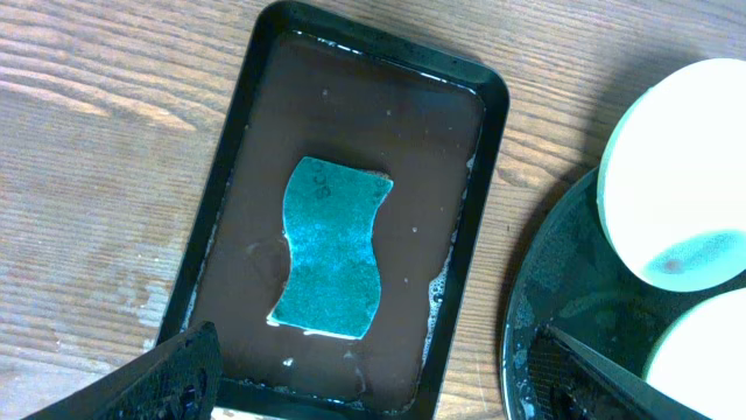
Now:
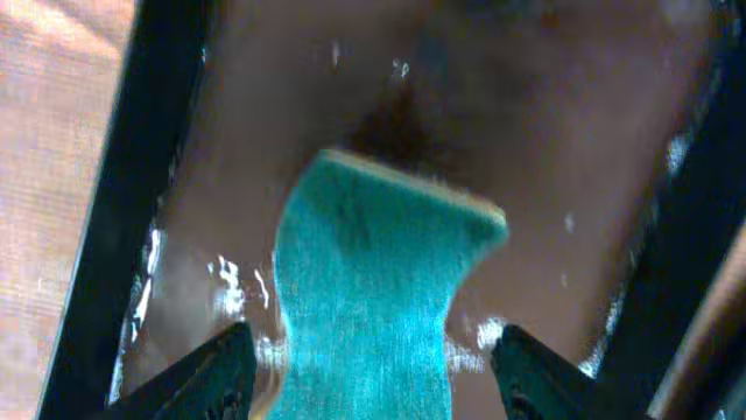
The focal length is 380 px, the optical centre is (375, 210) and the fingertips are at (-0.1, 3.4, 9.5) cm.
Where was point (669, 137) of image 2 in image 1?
[467, 160]
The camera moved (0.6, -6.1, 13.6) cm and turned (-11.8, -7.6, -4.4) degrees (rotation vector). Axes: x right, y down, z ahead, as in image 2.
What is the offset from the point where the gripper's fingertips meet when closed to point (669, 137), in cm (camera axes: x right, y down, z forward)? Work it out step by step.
In image 1: (467, 160)
Lens distortion: small
Corrected for the turn = (467, 160) rotated by (11.8, 7.6, 4.4) degrees = (536, 83)
Disparity in x = 536 - 669 = -133 px
Pixels from centre = 536 - 375 = 161 px
Depth = (focal length * move right - pixels from centre * move ahead) / disparity = (380 * 0.6 - 161 * 13.6) / (-133) = (228 - 2189.6) / (-133) = -1961.6 / (-133) = 14.7 cm
Right of the camera = (x - centre x) * depth / focal length = (669 - 375) * 14.7 / 380 = 11.4 cm
Down from the camera = (y - centre y) * depth / focal length = (137 - 210) * 14.7 / 380 = -2.8 cm
Offset = (right, down, depth) - fingertips = (11.4, -2.8, 14.7) - (-0.1, 3.4, 9.5) = (11.5, -6.2, 5.2) cm
Between the fingers? no
